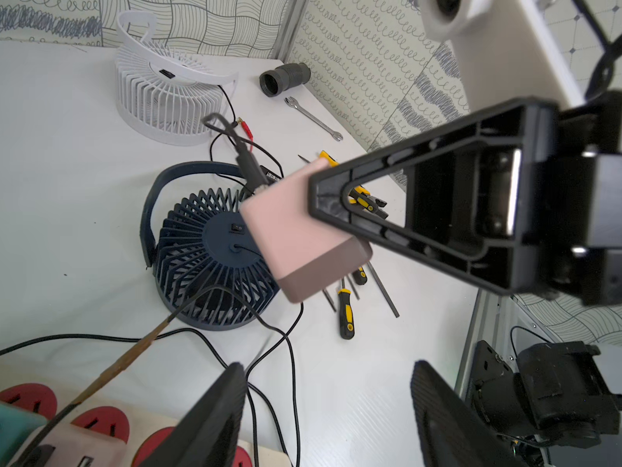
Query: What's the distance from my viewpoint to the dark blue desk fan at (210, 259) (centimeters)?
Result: 24.3 centimeters
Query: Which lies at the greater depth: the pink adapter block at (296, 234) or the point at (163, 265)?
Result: the point at (163, 265)
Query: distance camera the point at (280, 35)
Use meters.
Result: 0.666 meters
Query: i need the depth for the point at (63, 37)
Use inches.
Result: 16.1 inches
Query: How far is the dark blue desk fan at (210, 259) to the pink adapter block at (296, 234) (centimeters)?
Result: 16.2 centimeters
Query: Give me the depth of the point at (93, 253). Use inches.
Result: 10.4 inches
